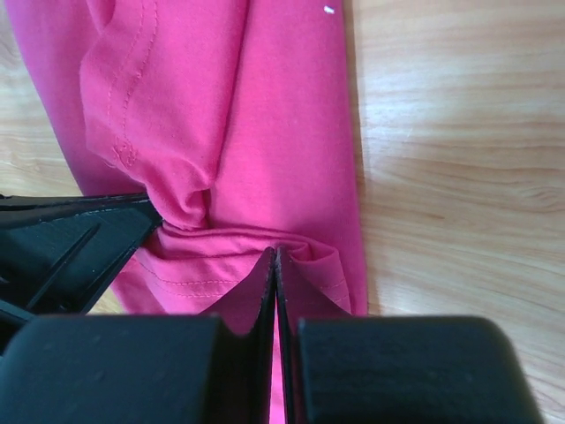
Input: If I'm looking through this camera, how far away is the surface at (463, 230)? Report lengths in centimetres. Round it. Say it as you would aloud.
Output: eleven centimetres
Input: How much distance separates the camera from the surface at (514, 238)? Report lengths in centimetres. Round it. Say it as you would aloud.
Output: ten centimetres
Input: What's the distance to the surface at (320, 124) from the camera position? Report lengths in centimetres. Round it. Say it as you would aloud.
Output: twelve centimetres
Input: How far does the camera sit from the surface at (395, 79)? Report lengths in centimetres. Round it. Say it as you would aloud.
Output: ten centimetres
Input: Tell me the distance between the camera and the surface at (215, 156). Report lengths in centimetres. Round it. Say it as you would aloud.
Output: fifteen centimetres
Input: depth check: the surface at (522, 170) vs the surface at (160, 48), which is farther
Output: the surface at (160, 48)
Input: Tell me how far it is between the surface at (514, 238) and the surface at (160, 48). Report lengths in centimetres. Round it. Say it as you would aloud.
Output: fourteen centimetres
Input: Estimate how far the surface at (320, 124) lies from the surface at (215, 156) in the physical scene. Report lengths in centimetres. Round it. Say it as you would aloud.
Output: five centimetres
